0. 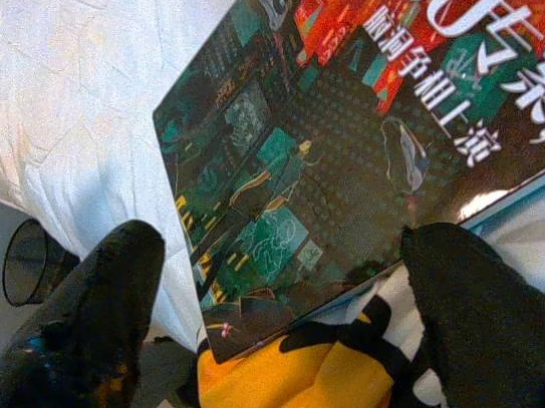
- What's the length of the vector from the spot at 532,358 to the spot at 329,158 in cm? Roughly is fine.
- 9 cm.
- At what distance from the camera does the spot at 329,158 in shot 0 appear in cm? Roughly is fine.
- 14 cm.
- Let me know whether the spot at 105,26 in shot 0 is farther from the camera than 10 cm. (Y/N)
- Y.
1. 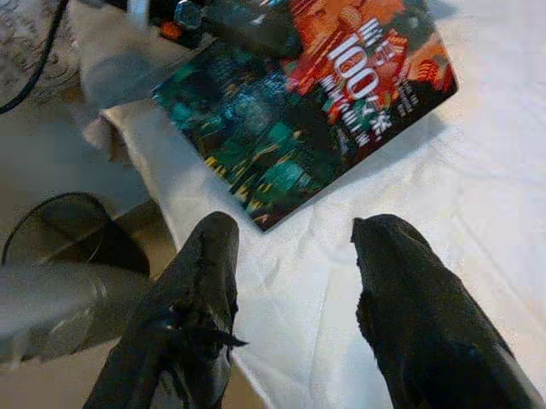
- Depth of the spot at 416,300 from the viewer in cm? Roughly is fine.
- 7 cm.
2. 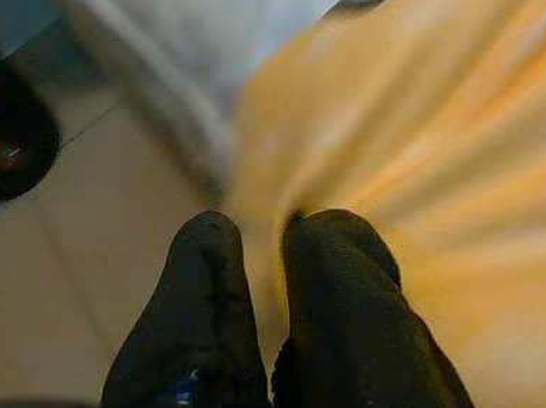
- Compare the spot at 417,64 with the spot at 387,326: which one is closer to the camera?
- The spot at 387,326.
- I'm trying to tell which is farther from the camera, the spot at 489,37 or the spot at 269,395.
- The spot at 489,37.
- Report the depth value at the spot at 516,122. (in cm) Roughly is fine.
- 11 cm.
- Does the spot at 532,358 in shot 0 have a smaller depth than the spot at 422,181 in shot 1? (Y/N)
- Y.
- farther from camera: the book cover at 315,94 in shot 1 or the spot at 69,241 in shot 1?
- The spot at 69,241 in shot 1.
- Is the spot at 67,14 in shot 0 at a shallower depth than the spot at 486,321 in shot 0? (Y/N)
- N.
